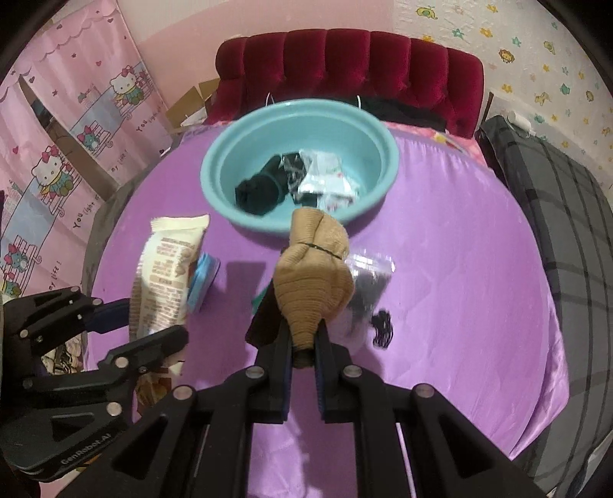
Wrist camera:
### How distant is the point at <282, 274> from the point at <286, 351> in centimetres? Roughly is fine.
4 cm

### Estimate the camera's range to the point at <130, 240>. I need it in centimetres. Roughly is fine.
37 cm

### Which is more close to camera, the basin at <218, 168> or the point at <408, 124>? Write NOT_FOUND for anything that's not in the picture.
The basin at <218, 168>

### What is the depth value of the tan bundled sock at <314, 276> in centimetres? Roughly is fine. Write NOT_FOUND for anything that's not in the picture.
12 cm

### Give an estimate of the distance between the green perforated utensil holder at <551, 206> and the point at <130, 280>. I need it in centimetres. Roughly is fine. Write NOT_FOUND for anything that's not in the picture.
NOT_FOUND

